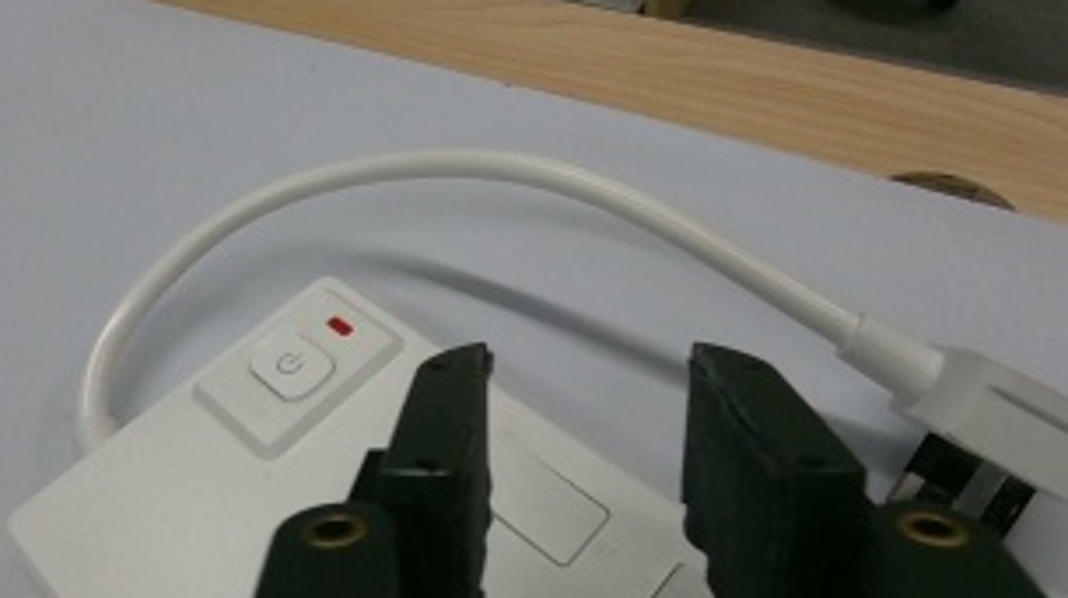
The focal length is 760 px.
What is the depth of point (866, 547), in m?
0.069
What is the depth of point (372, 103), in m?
0.268
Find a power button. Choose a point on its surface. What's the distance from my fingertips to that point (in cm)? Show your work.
Where the fingertips would meet: at (584, 400), depth ≈ 11.2 cm
Power button: at (292, 361), depth ≈ 16.2 cm
Forward = object depth - fingertip depth = 16.2 - 11.2 = 5.0 cm
Right of the fingertips ≈ -5.8 cm
Down from the fingertips ≈ -0.5 cm
Straight-line distance = √(forward² + right² + down²) = √(5.0² + (-5.8)² + (-0.5)²) = 7.7 cm
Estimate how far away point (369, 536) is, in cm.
7.0
